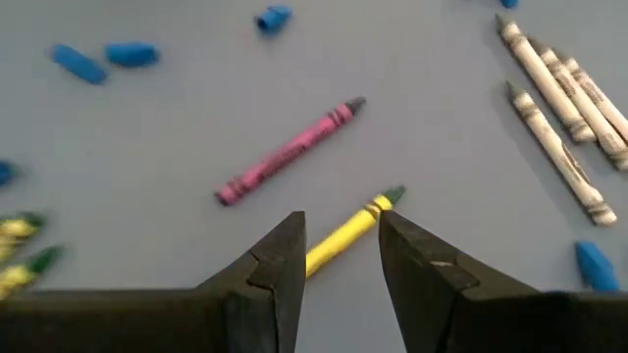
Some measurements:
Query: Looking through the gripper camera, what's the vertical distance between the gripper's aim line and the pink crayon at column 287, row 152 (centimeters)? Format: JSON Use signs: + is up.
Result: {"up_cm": 1.1}
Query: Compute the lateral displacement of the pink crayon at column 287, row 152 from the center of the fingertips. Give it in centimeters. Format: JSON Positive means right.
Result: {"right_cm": -2.4}
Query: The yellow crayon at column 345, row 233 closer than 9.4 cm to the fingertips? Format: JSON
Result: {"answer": true}
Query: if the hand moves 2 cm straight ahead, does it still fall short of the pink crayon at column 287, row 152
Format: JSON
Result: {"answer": true}
